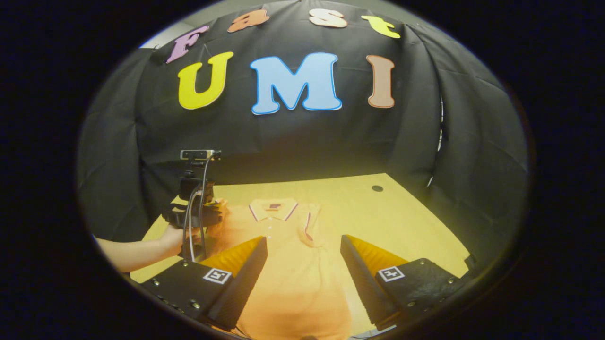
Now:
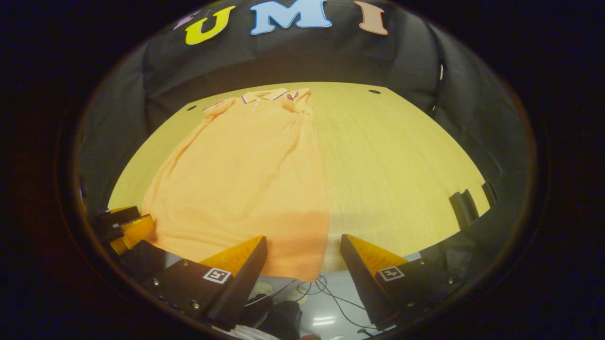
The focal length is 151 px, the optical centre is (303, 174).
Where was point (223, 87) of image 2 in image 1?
[225, 178]
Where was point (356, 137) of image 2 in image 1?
hidden
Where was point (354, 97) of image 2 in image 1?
[362, 208]
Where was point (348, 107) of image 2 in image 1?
[359, 229]
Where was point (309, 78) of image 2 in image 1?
[313, 175]
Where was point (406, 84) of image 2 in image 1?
[406, 167]
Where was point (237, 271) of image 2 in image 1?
on the gripper
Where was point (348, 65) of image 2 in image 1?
[352, 158]
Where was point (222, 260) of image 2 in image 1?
on the gripper
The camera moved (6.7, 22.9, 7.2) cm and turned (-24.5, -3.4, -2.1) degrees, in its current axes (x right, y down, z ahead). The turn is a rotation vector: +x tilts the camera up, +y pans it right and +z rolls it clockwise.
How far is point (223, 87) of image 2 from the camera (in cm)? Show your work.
Match in image 1: (225, 178)
Lens distortion: too large to triangulate
Estimated depth ≈ 56.3 cm
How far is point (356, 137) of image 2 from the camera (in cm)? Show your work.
Match in image 1: hidden, so can't triangulate
Estimated depth ≈ 28.0 cm
